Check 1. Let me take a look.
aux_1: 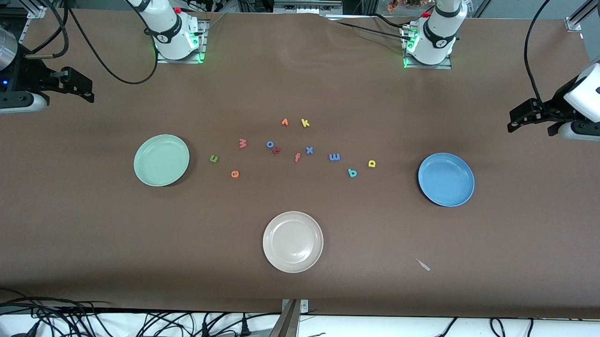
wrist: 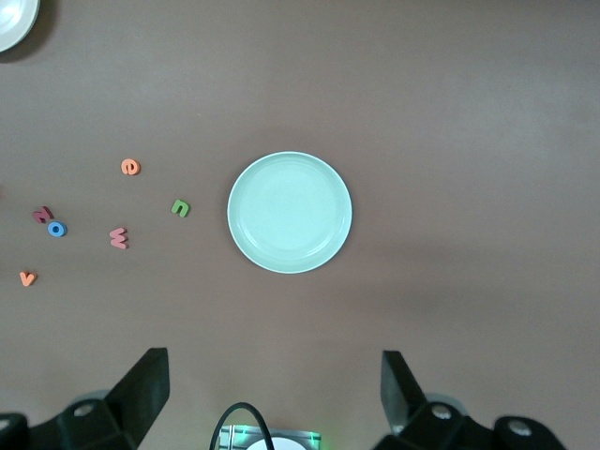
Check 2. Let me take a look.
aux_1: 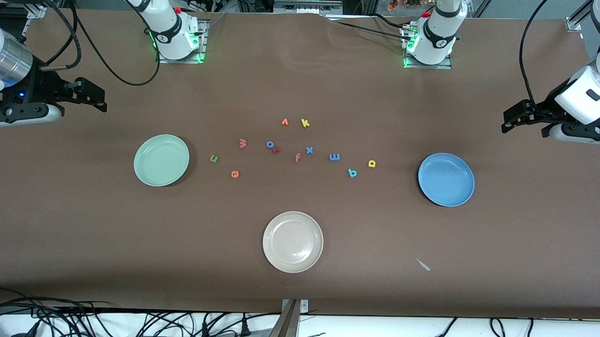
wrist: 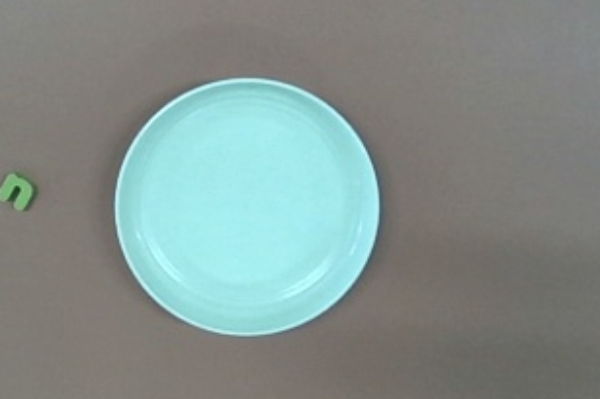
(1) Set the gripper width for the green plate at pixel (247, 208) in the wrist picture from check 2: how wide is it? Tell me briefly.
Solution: About 0.199 metres across.
